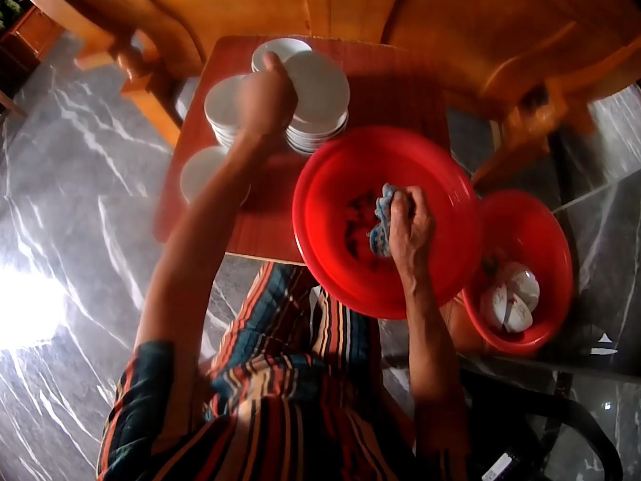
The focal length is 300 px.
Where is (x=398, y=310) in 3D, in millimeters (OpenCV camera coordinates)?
(108, 94, 388)

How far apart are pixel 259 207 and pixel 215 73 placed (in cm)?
37.1

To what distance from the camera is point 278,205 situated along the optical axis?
21.18 inches

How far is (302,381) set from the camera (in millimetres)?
439

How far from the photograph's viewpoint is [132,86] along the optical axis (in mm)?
684

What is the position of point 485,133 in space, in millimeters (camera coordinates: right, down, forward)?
(713, -457, 1061)

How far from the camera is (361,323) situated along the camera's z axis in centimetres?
53.5

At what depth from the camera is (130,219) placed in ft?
3.252

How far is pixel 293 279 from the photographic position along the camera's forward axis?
554 mm

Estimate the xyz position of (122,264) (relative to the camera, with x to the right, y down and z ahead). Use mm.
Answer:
(-759, 83, 952)

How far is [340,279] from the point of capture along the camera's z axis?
403 mm

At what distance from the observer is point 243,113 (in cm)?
31.2

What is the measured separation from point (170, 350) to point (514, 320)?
64.0 cm

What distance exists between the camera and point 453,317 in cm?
65.2
